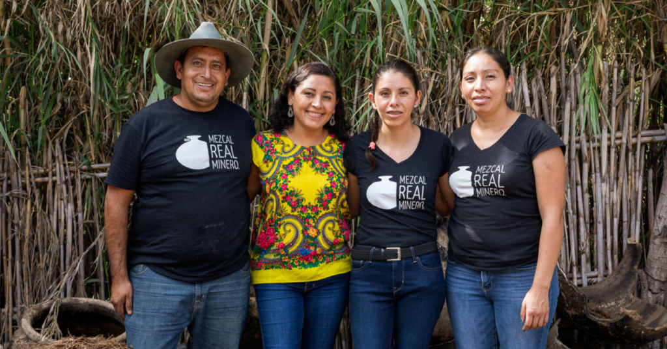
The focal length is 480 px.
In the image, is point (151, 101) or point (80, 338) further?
point (151, 101)

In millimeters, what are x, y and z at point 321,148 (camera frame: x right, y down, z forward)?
(-55, -118, 2199)

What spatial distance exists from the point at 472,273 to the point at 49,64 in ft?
8.97

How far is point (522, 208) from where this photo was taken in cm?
187

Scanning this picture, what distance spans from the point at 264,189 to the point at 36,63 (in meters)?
1.84

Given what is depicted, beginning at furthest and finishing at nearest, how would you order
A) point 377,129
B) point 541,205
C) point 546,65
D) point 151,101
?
point 546,65 > point 151,101 > point 377,129 > point 541,205

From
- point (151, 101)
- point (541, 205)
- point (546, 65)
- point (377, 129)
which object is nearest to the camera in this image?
point (541, 205)

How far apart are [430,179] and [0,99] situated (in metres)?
2.52

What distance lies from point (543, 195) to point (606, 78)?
1601mm

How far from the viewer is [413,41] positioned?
2.59 m

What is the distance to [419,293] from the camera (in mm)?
2010

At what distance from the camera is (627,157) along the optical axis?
309 cm

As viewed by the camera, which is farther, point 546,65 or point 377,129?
point 546,65

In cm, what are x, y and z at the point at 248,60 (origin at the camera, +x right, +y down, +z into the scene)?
(-41, -55, 233)

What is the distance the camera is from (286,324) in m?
2.03

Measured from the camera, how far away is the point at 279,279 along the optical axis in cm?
206

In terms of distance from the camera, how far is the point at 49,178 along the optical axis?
286cm

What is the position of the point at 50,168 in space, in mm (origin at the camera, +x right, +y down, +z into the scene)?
(-1691, -33, 2857)

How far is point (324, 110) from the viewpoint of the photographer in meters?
2.15

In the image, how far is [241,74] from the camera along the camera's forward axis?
241 centimetres

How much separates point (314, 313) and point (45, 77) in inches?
87.2

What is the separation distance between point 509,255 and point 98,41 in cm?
250

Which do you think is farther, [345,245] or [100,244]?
[100,244]
